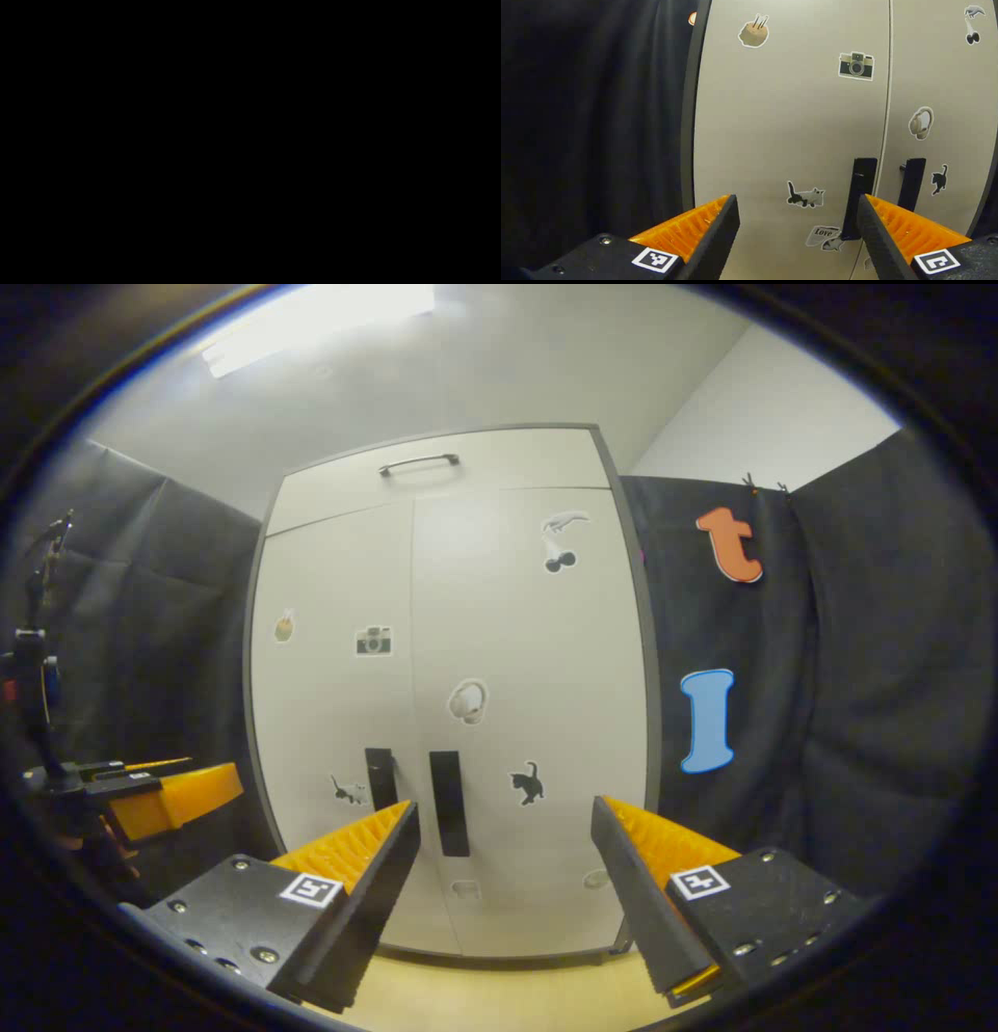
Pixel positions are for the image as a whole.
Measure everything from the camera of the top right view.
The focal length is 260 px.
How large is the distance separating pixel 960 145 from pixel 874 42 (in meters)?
0.24

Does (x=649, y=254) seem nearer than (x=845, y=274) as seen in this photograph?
Yes

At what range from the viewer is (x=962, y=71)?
0.27 metres

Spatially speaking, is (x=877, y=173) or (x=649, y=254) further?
(x=877, y=173)

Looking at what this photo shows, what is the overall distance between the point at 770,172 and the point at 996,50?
1.507 feet

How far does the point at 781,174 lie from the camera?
12.97 inches

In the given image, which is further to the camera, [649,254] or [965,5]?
[965,5]

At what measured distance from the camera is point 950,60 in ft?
0.90

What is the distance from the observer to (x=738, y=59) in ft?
1.00

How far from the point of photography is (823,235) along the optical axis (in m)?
0.34

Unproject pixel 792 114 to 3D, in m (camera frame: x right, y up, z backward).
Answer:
(0.054, 0.036, -0.313)

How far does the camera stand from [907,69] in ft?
0.94

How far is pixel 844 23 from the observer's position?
0.28 m

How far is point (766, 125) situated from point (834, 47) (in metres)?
0.15

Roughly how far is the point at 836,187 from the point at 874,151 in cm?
7.6

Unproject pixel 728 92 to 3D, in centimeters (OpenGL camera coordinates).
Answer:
(-2.8, 6.8, -31.5)

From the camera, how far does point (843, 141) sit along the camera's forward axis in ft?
1.03
